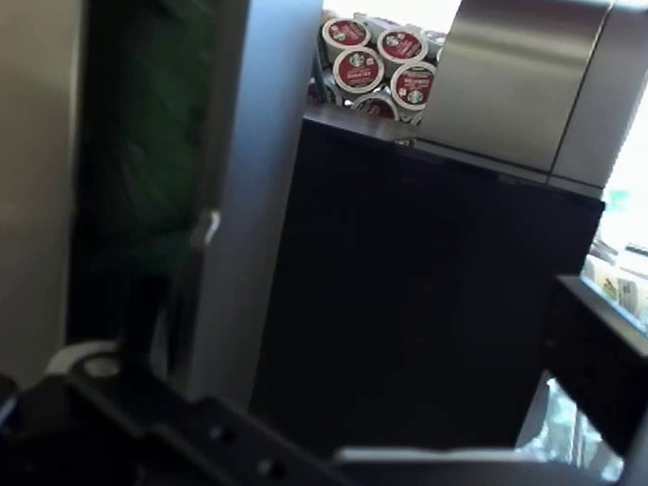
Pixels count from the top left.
Input: Estimate the true distance between the point at x=597, y=373 and the lid near x=512, y=73. Report lengths in inches. Digits only.
Output: 14.1
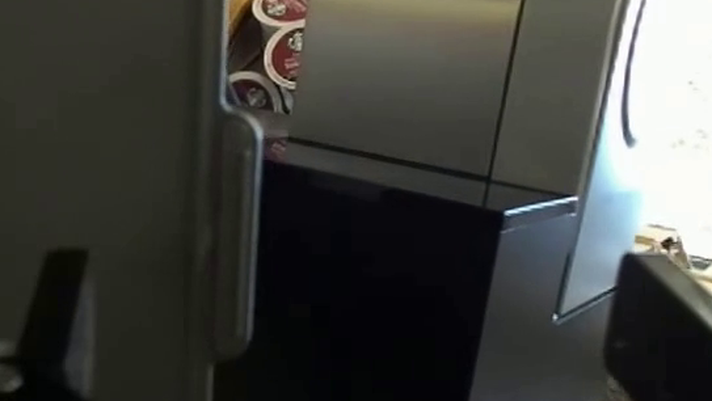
Input: Estimate the true distance between the coffee machine near x=426, y=51 and the point at x=472, y=342. Report lengths in inches. Digits only.
Output: 5.2
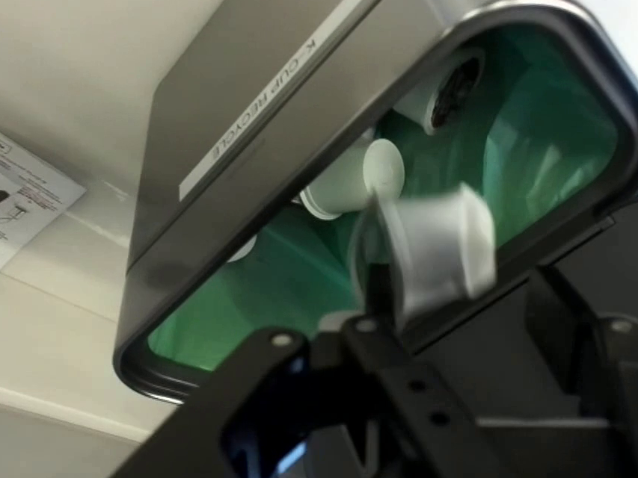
Input: Estimate the true distance between the point at x=87, y=328 and the bin near x=319, y=82. Report lengths in inches. Digits only.
Output: 16.3
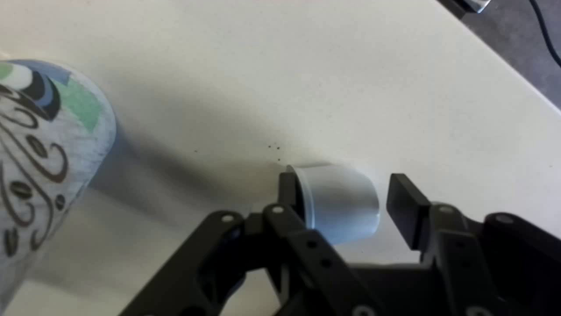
Input: Estimate the true distance between the point at x=10, y=156 and the small white cup near x=344, y=200. Report lengths in inches. Digits only.
Output: 5.3
